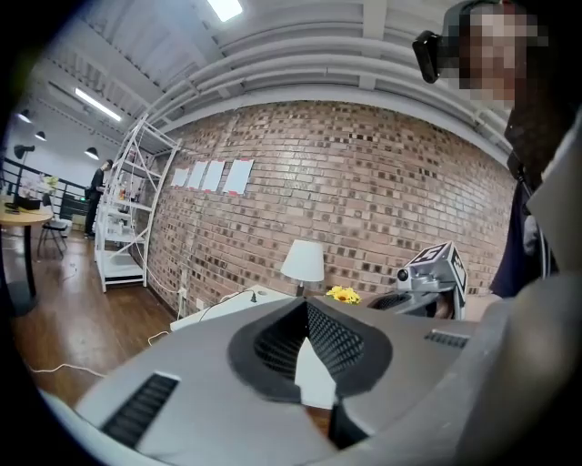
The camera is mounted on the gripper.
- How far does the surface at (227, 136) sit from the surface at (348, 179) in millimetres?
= 1208
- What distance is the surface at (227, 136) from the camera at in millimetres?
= 1096
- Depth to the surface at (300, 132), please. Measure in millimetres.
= 944
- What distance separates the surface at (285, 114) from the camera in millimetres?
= 1004
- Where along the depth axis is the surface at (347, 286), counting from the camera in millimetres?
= 751
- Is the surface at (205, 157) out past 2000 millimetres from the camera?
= Nope.
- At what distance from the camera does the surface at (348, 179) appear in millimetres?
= 832
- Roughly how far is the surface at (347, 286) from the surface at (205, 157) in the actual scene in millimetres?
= 1667
